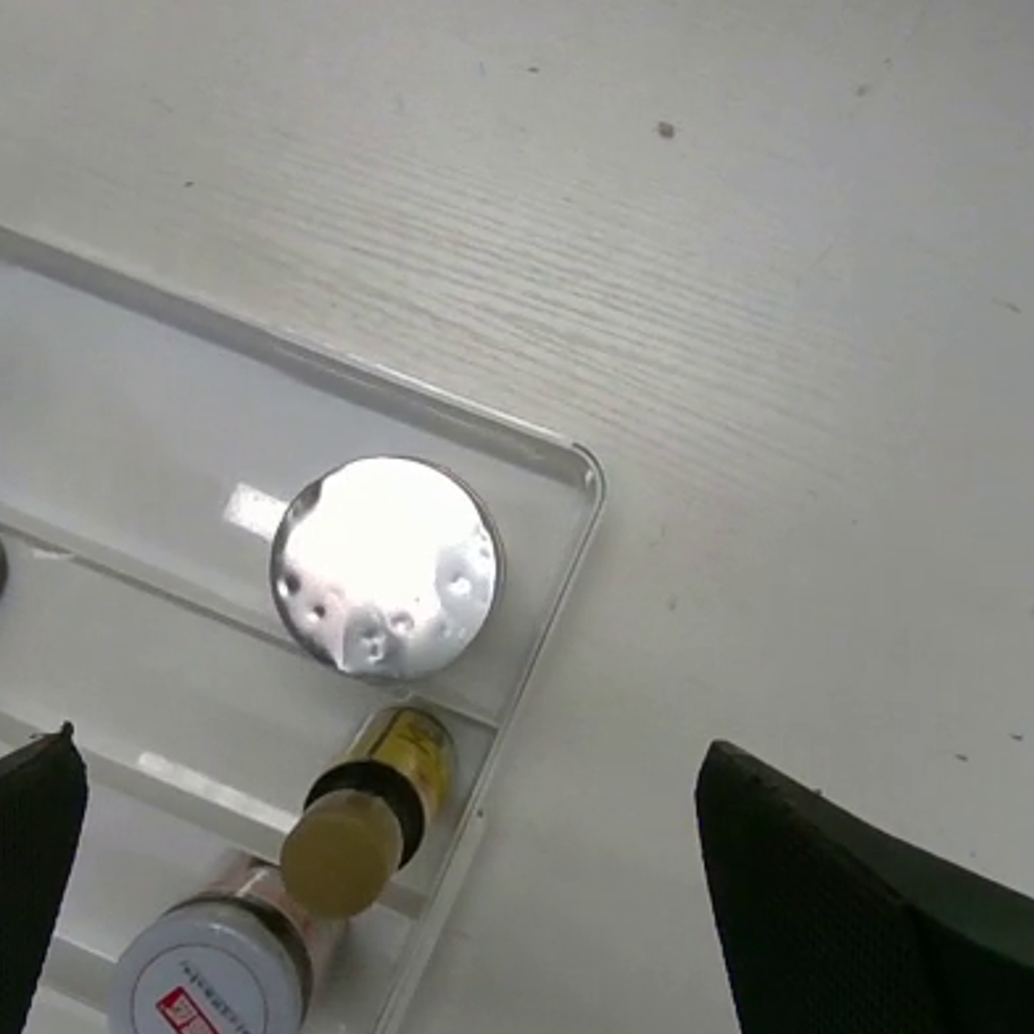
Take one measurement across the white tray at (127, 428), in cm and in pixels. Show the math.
True size: about 27.5 cm
Edges: (42, 977), (284, 338)
Size in pixels = sqrt((284 - 42)^2 + (977 - 338)^2) = 683 px
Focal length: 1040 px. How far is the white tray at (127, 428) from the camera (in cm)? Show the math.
Depth = focal length * true size / size in pixels = 1040 * 27.5 / 683 = 41.9 cm
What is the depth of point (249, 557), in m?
0.411
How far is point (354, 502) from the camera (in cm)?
25.6
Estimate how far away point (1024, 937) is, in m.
0.079
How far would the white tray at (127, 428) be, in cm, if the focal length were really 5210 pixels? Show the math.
Depth = focal length * true size / size in pixels = 5210 * 27.5 / 683 = 209.8 cm
